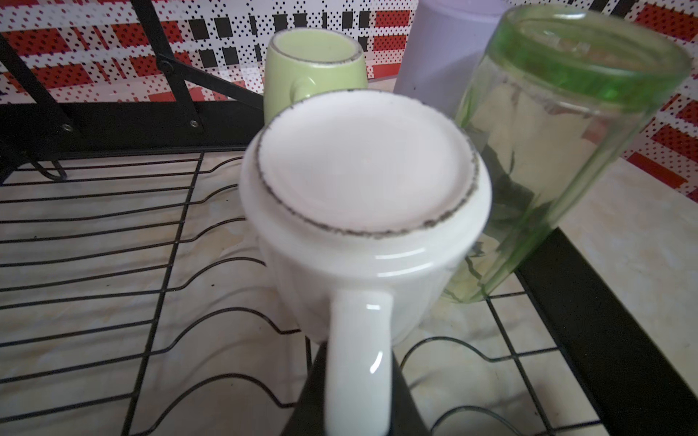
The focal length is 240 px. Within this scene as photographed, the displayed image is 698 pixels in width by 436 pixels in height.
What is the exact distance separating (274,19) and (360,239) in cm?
41.9

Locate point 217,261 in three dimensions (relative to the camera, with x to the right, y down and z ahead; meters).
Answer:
(-0.098, 0.031, 0.178)

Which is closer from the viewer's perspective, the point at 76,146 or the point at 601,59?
the point at 601,59

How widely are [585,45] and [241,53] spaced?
0.408 meters

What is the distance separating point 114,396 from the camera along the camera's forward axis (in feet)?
0.435

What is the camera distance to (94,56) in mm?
293

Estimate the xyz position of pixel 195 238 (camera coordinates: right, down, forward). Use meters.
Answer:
(-0.120, 0.016, 0.186)

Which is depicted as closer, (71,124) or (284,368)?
(284,368)

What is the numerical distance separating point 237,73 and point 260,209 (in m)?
0.405

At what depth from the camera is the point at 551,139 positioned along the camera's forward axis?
0.309 feet

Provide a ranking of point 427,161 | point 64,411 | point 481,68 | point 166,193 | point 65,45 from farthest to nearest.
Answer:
point 65,45
point 166,193
point 64,411
point 481,68
point 427,161

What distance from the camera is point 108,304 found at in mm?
158

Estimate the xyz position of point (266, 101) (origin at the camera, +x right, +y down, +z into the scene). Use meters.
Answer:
(-0.056, -0.069, 0.159)

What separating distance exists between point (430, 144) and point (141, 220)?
226mm

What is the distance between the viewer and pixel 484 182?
0.069 m

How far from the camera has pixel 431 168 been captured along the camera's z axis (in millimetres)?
71

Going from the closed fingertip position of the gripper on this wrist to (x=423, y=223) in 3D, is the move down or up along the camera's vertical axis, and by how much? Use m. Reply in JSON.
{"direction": "up", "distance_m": 0.049}

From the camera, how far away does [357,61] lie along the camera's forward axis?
14.8 centimetres

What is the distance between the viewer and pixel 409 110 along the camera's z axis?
8.6cm

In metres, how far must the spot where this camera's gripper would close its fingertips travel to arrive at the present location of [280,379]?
0.079

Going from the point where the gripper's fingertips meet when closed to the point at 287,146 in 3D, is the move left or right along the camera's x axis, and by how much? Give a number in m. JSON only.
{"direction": "left", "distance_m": 0.020}

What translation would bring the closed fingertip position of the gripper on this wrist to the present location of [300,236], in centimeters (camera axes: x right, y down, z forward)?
(-1.3, -4.6, -3.5)

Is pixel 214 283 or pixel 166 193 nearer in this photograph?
pixel 214 283

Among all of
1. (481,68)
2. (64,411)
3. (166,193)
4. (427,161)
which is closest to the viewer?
(427,161)

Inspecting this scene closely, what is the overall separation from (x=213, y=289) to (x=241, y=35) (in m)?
0.347

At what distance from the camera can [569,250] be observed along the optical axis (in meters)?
0.154

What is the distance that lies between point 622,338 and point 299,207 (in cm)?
18.3
